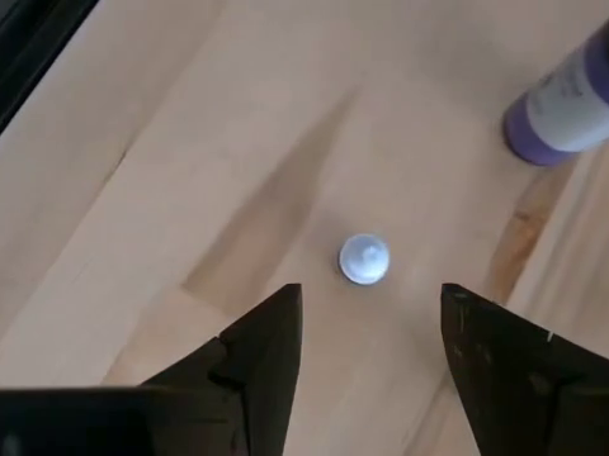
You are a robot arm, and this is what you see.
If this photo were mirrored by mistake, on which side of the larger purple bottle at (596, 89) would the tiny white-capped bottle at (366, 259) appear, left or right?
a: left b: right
b
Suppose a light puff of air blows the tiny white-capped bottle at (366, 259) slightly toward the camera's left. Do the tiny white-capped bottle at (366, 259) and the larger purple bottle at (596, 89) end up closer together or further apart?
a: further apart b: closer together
a
